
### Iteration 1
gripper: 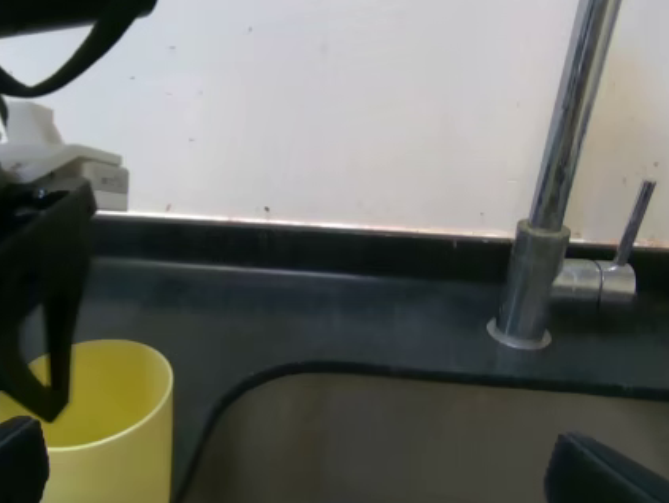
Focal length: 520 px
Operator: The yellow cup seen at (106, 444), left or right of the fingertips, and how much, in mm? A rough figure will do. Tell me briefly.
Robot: 79 millimeters to the left, more or less.
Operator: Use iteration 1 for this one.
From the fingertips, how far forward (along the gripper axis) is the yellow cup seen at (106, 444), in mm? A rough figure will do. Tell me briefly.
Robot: 74 millimeters forward.
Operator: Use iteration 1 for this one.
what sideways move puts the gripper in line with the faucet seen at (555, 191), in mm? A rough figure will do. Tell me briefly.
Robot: Something like 174 millimeters to the right.

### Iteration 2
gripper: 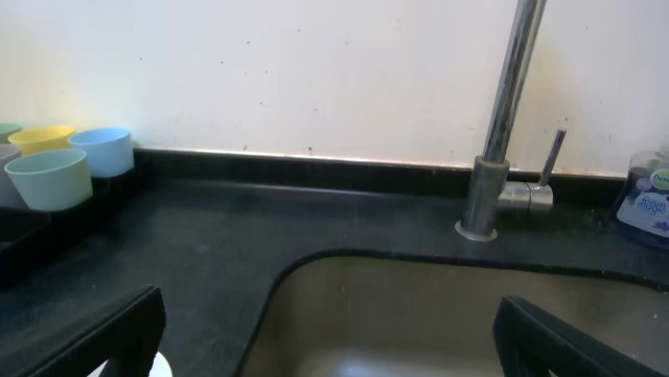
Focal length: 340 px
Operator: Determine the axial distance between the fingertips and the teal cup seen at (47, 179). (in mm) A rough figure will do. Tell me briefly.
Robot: About 247 millimeters, forward only.
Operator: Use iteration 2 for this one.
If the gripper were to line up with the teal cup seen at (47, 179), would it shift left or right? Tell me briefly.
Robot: Left, I think.
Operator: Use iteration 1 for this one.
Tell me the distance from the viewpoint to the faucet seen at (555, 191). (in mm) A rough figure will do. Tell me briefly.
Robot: Roughly 366 millimeters from the viewpoint.
